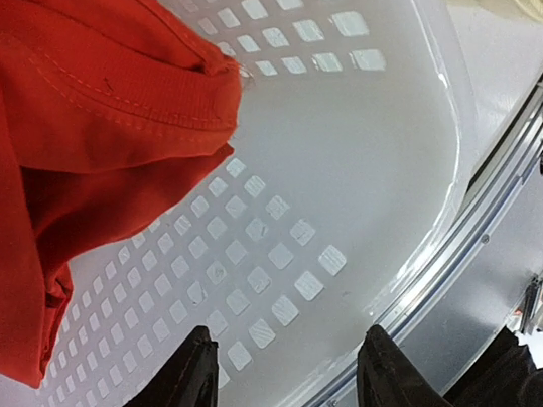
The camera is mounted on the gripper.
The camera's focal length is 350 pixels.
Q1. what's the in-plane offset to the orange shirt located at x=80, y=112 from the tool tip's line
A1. left 0.05 m, up 0.07 m

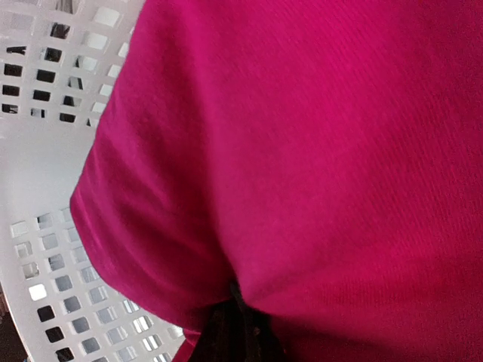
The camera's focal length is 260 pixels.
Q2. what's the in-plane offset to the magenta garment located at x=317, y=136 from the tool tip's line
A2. right 0.01 m, up 0.08 m

